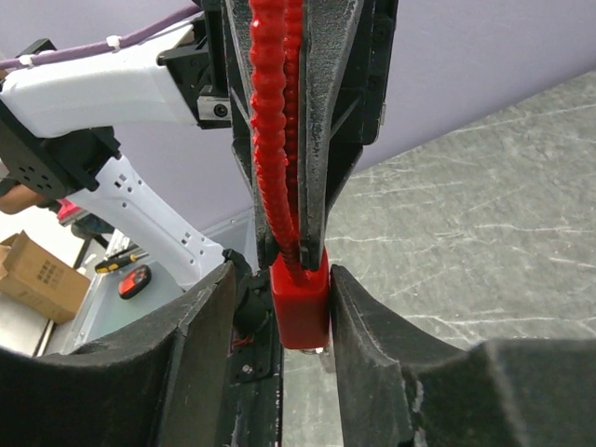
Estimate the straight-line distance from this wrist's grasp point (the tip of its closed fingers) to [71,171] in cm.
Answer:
33.1

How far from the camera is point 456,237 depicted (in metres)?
0.560

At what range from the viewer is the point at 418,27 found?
61.3 cm

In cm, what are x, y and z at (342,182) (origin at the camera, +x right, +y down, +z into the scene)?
(1.6, -1.5, 14.8)

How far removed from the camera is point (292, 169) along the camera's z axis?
10.5 centimetres

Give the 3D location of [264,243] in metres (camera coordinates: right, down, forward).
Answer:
(-0.009, 0.005, 0.105)

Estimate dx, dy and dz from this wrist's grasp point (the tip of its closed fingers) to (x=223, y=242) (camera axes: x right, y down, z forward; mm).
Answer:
(-150, 22, 693)

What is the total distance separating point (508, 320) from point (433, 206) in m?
0.217

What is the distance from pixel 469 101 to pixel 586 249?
34.0cm

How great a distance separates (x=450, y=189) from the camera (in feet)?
2.051

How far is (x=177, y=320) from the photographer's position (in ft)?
0.292

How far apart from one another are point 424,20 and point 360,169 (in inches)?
10.79

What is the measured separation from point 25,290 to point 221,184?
229.5 cm

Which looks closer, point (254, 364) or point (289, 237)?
point (289, 237)

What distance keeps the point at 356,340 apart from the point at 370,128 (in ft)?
0.360

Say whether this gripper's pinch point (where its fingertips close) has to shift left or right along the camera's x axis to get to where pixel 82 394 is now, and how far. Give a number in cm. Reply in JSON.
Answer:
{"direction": "left", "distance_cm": 2.0}

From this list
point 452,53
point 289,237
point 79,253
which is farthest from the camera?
point 79,253

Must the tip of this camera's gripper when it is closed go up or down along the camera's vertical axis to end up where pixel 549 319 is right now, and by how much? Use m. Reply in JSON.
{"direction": "down", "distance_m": 0.085}

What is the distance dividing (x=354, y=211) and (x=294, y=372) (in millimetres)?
289

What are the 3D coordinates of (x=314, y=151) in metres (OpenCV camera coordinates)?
(0.004, -0.019, 0.105)

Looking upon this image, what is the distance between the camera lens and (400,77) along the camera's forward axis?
0.667m

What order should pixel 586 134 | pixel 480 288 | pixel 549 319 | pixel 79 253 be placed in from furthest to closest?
pixel 79 253
pixel 586 134
pixel 480 288
pixel 549 319

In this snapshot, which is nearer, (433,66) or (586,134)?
(586,134)

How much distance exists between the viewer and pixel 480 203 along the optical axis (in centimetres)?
57.8

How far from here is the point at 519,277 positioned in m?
0.477

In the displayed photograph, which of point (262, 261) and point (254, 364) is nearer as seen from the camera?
point (262, 261)

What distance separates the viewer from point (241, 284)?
1.879 feet
